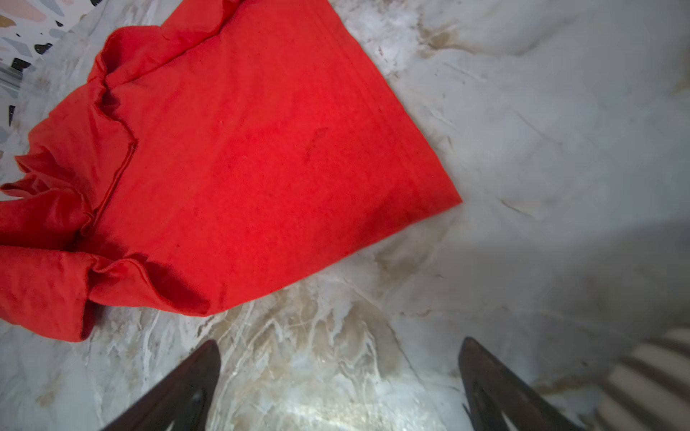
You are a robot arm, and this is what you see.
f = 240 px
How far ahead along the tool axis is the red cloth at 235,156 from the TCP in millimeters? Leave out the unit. 159
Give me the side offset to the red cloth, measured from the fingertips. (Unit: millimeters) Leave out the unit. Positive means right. -93
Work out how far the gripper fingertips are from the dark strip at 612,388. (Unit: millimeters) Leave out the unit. 101
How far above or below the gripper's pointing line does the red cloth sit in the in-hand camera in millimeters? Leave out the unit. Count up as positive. +31
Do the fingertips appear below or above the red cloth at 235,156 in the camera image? below
